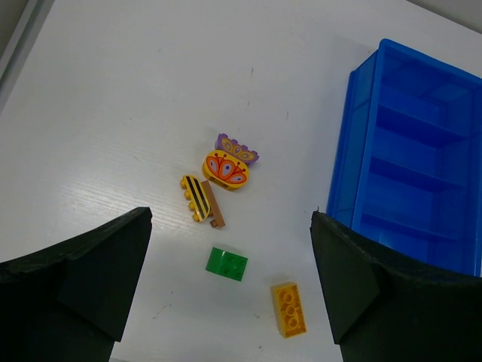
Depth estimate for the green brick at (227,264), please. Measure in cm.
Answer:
38.4
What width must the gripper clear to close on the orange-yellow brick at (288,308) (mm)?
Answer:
36
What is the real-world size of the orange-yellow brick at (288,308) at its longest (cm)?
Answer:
6.9
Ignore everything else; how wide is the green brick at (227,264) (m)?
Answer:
0.031
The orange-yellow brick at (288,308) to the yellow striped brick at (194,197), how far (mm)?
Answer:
192
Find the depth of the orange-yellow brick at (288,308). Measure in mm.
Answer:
393
